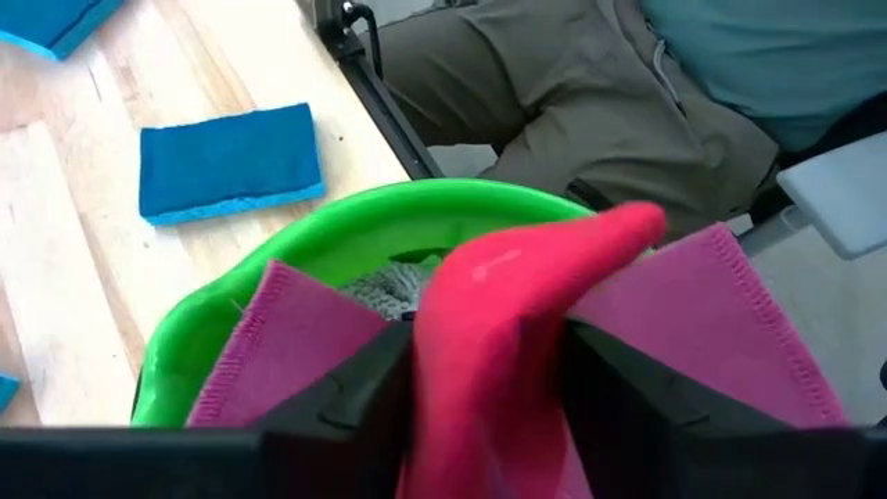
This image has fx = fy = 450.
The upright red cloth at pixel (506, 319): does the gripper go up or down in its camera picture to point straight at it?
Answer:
up
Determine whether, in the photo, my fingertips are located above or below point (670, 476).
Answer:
above
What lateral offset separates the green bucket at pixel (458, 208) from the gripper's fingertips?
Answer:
left 7 millimetres
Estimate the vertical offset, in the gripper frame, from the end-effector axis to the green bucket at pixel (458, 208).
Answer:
up 21 millimetres
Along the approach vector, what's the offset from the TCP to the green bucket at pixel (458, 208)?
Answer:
~40 millimetres
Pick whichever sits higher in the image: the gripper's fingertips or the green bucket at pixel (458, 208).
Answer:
the green bucket at pixel (458, 208)
